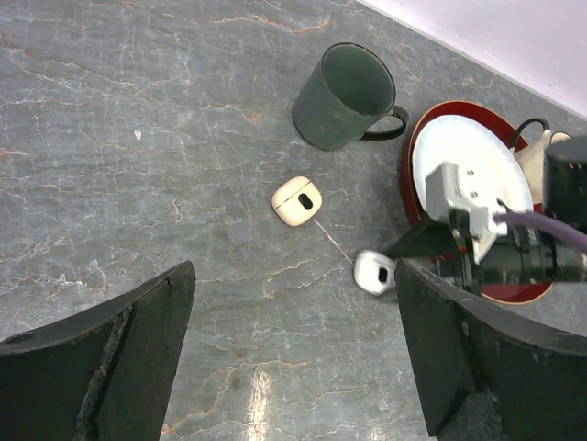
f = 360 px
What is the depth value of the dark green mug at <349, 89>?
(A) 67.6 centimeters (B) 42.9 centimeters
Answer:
(B) 42.9 centimeters
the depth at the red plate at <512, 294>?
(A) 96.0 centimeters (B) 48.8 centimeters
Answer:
(B) 48.8 centimeters
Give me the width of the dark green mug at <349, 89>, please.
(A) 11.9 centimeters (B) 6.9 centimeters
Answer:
(A) 11.9 centimeters
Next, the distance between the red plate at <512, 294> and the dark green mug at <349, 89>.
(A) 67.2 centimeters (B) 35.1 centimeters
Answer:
(B) 35.1 centimeters
